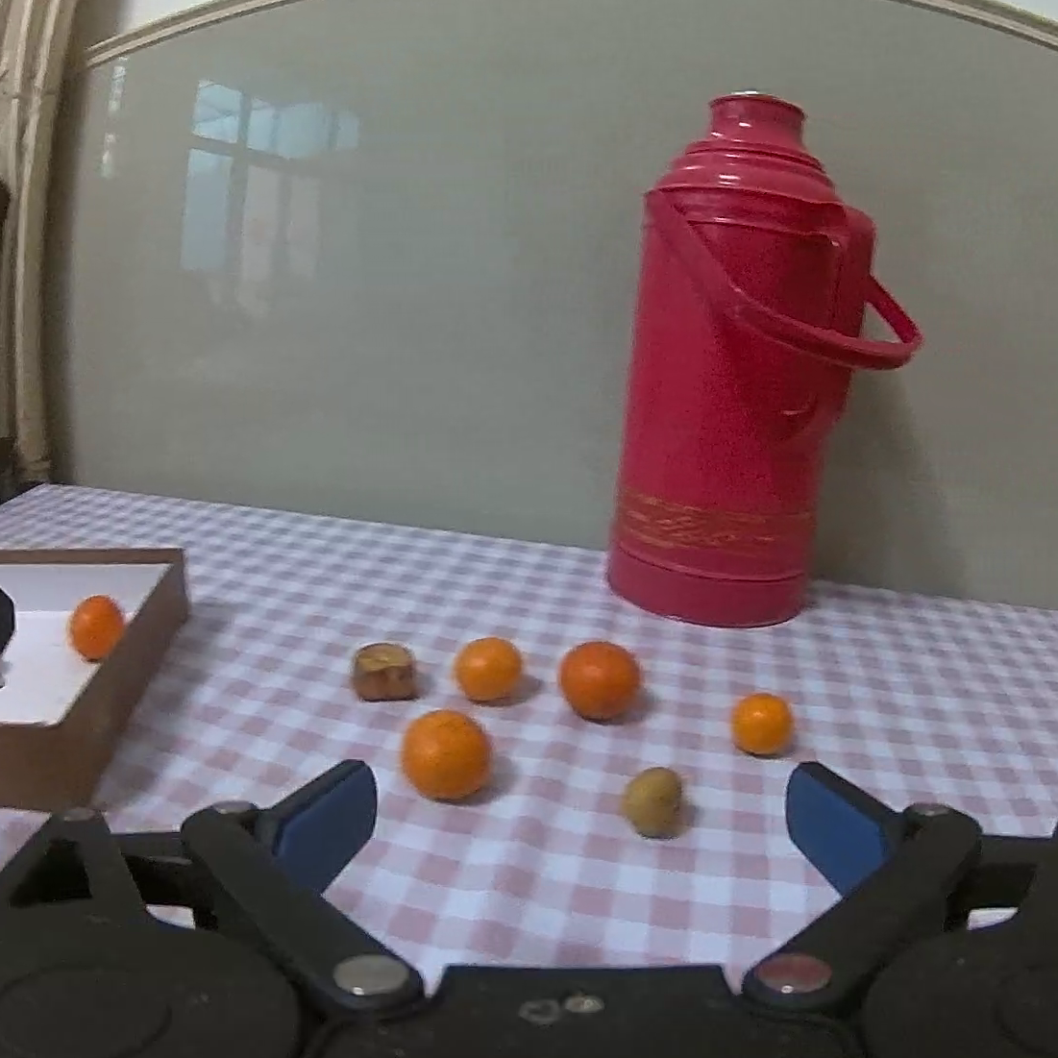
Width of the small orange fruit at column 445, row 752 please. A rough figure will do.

4 centimeters.

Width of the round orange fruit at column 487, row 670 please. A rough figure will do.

3 centimeters.

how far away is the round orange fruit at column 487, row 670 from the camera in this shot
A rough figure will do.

36 centimeters.

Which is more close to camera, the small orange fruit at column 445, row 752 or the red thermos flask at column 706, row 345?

The small orange fruit.

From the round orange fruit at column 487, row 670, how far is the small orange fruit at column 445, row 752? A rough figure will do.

8 centimeters.

